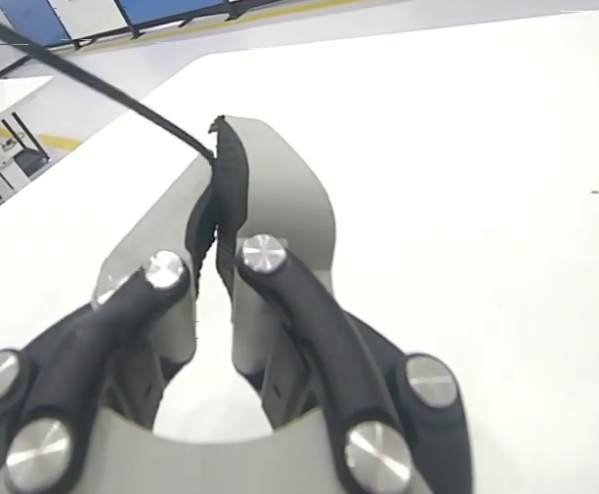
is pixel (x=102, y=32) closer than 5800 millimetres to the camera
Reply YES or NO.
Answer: YES
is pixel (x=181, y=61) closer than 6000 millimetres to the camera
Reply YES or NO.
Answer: YES
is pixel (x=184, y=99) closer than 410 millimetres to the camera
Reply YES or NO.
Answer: NO
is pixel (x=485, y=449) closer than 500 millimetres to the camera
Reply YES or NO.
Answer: YES
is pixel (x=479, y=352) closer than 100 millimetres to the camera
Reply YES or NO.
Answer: NO
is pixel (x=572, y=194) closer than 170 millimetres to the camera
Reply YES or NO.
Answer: NO
